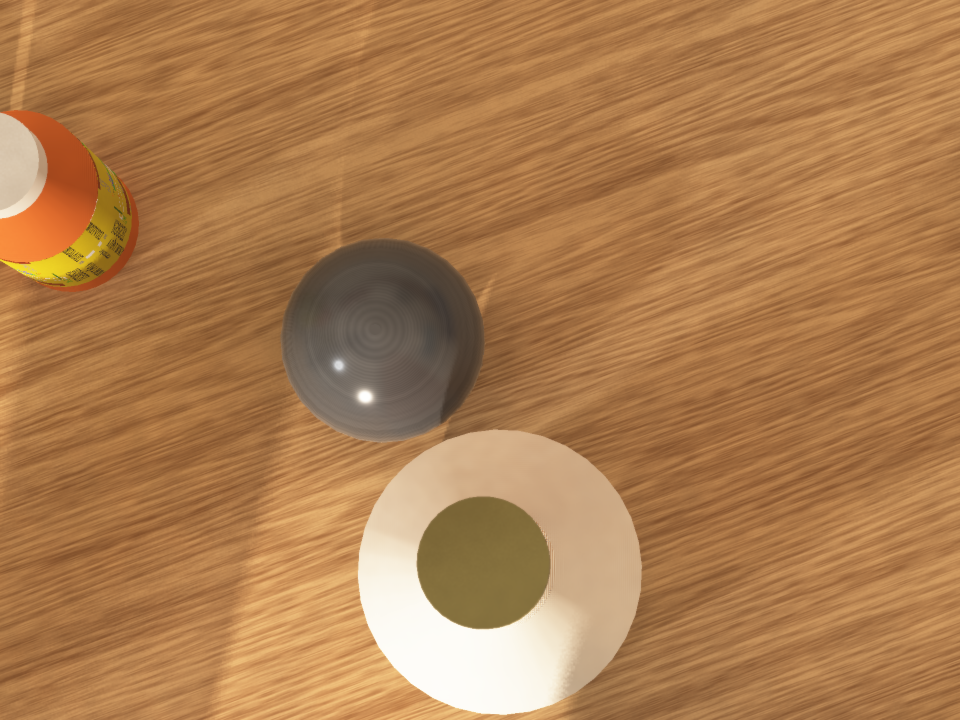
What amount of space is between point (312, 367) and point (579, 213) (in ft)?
0.385

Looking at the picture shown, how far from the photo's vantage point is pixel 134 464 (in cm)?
91.9

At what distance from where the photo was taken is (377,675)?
909 millimetres

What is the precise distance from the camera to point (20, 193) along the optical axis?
2.614 feet

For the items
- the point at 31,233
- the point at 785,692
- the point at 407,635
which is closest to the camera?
the point at 407,635

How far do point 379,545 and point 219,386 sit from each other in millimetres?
220

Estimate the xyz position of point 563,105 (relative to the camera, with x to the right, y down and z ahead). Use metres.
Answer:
(0.028, -0.087, 0.925)

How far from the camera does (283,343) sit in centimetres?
87.7

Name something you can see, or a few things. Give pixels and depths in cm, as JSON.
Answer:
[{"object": "ball", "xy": [382, 340], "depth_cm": 85.3}]

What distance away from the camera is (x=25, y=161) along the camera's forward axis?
79.7 centimetres

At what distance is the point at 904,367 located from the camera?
0.912m

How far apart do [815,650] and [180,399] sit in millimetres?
230

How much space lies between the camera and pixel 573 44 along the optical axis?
927 mm

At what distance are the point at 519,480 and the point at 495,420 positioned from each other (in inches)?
8.75

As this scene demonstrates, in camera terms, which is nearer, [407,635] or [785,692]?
[407,635]

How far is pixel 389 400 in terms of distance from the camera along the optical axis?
2.819 feet

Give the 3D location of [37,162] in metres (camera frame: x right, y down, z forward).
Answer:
(-0.130, -0.058, 0.797)

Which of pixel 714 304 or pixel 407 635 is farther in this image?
pixel 714 304
